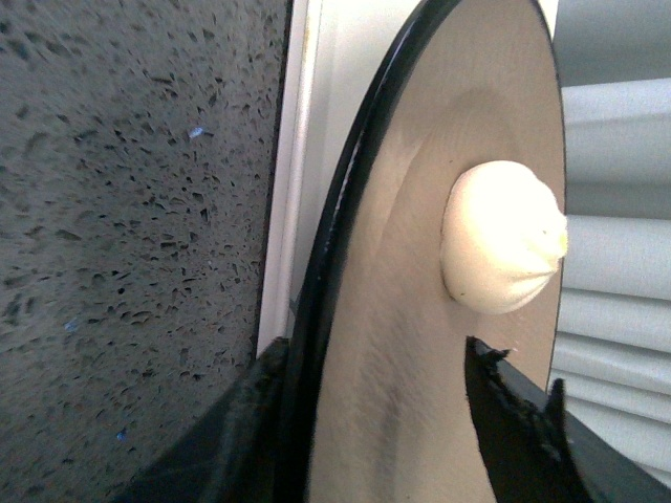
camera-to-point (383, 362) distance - 12.3 centimetres.
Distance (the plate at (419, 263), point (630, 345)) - 27.4 centimetres.
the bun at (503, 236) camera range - 13.7 centimetres.
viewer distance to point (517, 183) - 14.1 centimetres.
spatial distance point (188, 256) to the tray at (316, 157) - 4.6 centimetres.
